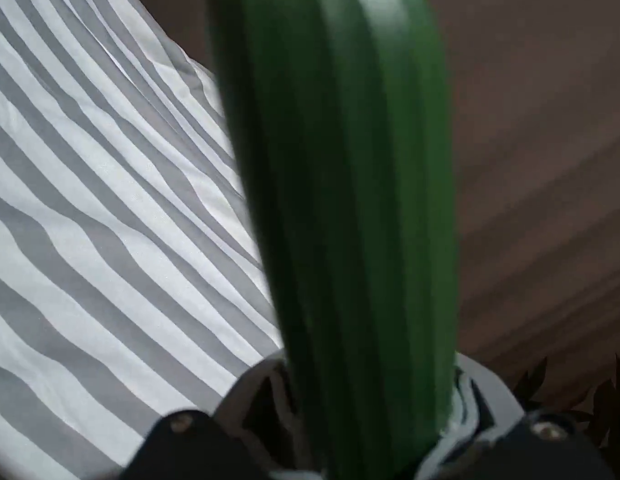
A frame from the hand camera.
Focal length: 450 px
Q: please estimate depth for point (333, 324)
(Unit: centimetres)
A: 6.9 cm
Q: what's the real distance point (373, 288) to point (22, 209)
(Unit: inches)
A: 7.4 in
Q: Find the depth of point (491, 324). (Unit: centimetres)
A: 130.3 cm
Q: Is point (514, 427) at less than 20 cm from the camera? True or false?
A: true
